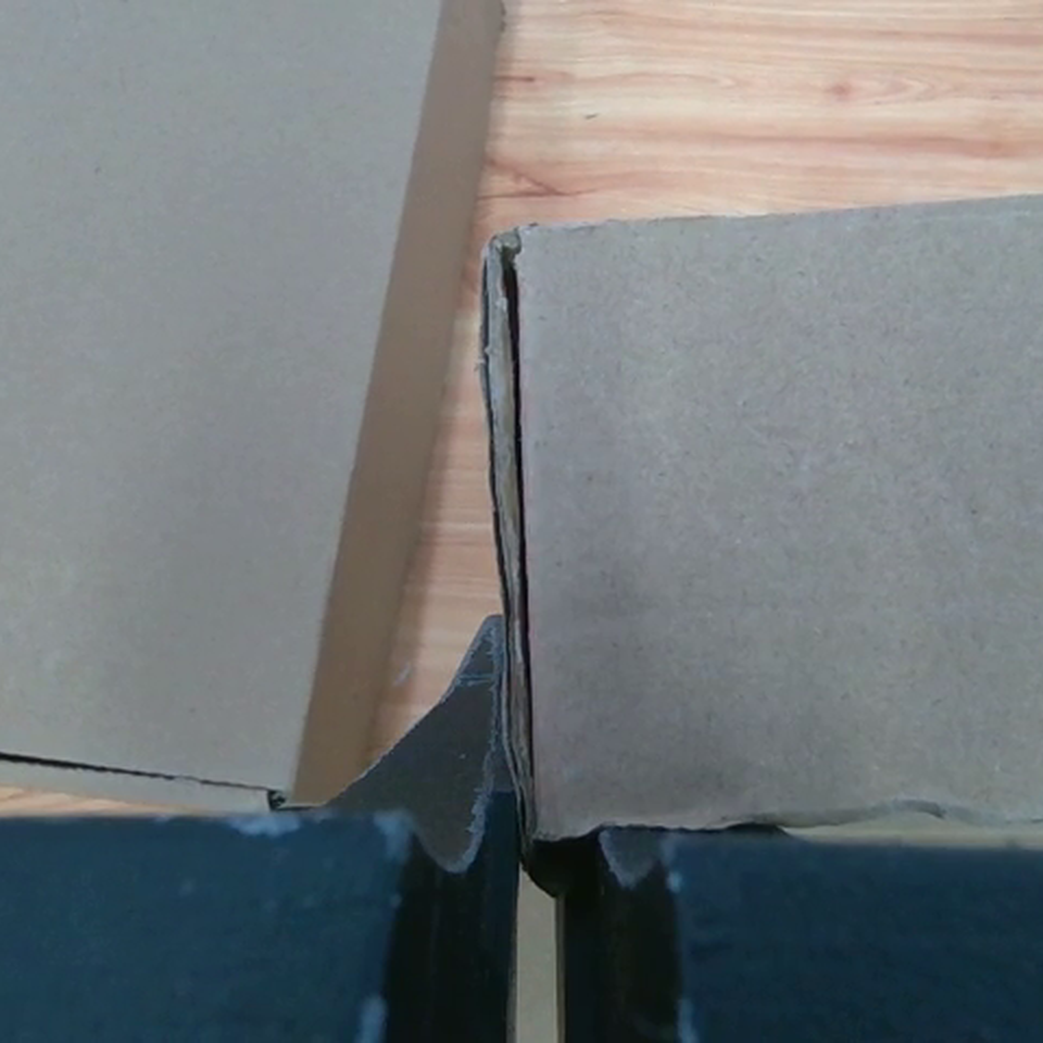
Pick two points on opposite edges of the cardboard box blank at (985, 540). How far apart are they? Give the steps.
Physical size ≈ 6.0 cm
Opposite edges: (967, 202), (1001, 820)
Size in the image = √((1001 − 967)² + (820 − 202)²) = 619 px
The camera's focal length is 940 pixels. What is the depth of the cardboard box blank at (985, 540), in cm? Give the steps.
Depth = focal length × physical size ÷ size in the image = 940 × 6.0 ÷ 619 = 9.1 cm
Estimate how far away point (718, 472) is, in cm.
9.0
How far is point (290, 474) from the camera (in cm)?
21.4
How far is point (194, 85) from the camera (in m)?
0.242
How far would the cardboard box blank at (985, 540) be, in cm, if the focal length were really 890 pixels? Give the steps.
Depth = focal length × physical size ÷ size in the image = 890 × 6.0 ÷ 619 = 8.6 cm
